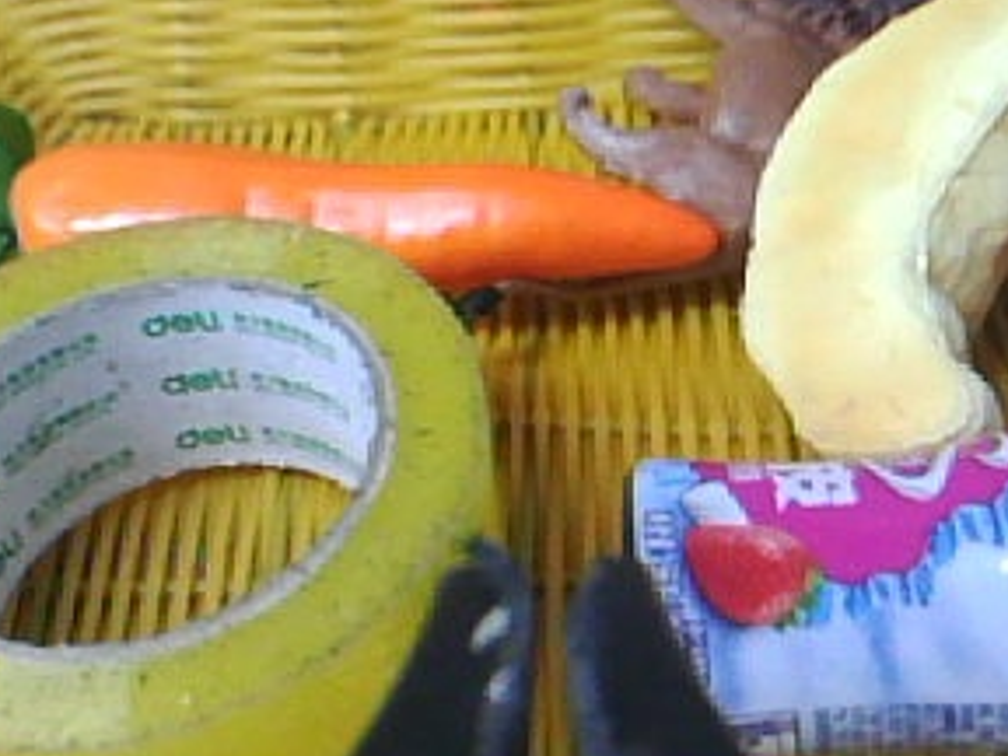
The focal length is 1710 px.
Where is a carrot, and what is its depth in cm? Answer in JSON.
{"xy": [467, 222], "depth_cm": 34.0}
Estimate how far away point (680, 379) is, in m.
0.341
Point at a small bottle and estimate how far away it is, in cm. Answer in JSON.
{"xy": [988, 603], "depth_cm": 24.0}
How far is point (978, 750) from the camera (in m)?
0.247
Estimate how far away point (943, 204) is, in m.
0.310
